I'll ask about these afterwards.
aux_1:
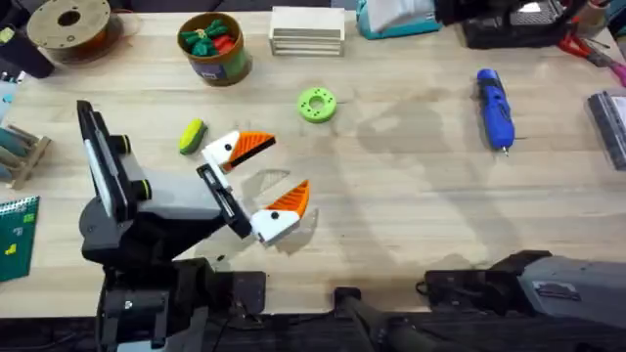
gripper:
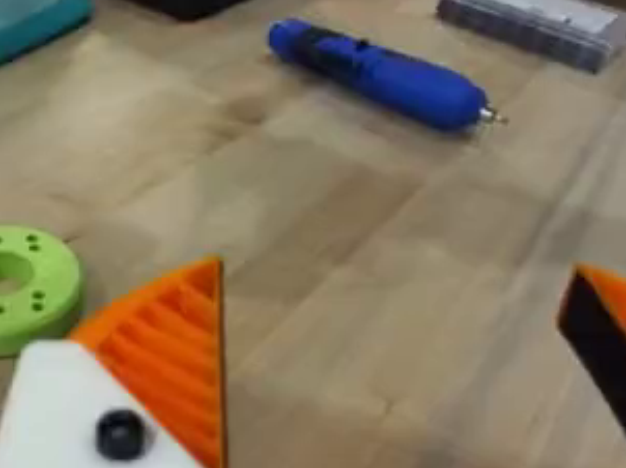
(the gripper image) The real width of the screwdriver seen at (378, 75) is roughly 4.6 centimeters.
